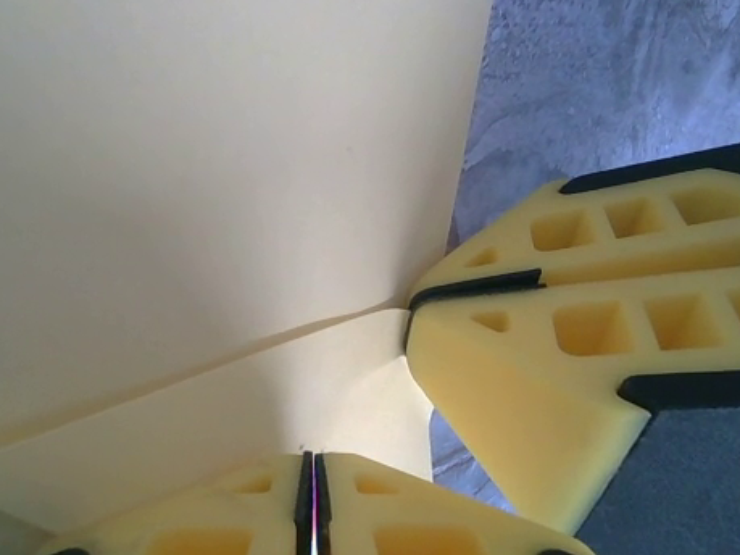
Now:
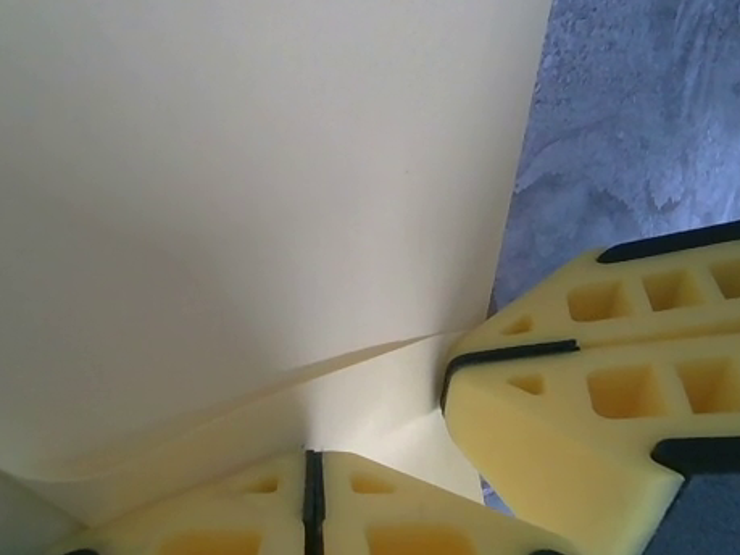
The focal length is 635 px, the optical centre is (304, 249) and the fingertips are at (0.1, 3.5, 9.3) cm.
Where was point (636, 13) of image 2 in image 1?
out of view
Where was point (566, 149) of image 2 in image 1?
[516, 124]
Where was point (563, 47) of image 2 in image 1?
[512, 20]
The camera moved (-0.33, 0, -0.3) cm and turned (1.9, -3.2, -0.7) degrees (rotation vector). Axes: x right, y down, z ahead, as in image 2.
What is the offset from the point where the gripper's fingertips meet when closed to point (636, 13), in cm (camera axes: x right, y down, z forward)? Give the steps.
Match in image 1: out of view, so can't triangulate
Depth ≈ 13.9 cm
Right of the camera = (x − centre x) × depth / focal length = (636 − 304) × 13.9 / 635 = 7.3 cm
Down from the camera = (y − centre y) × depth / focal length = (13 − 249) × 13.9 / 635 = -5.2 cm
Offset = (right, down, depth) − fingertips = (7.3, -5.2, 13.9) − (0.1, 3.5, 9.3) = (7.2, -8.7, 4.6) cm
Between the fingers? no
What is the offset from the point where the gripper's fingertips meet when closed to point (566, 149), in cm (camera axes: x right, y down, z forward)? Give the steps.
Match in image 1: (516, 124)
Lens distortion: small
With the camera's turn undone = (516, 124) rotated by (-1.9, 3.2, 0.7) degrees = (556, 146)
Parallax in x = 556 − 566 = -10 px
Pixels from centre = 556 − 304 = 252 px
Depth = (focal length × move right − pixels from centre × move ahead) / parallax = (635 × (-0.33) − 252 × (-0.3)) / (-10) = (-209.55 − (-75.6)) / (-10) = -133.95 / (-10) = 13.4 cm
Right of the camera = (x − centre x) × depth / focal length = (566 − 304) × 13.4 / 635 = 5.5 cm
Down from the camera = (y − centre y) × depth / focal length = (149 − 249) × 13.4 / 635 = -2.1 cm
Offset = (right, down, depth) − fingertips = (5.5, -2.1, 13.4) − (0.1, 3.5, 9.3) = (5.4, -5.6, 4.1) cm
Between the fingers? no
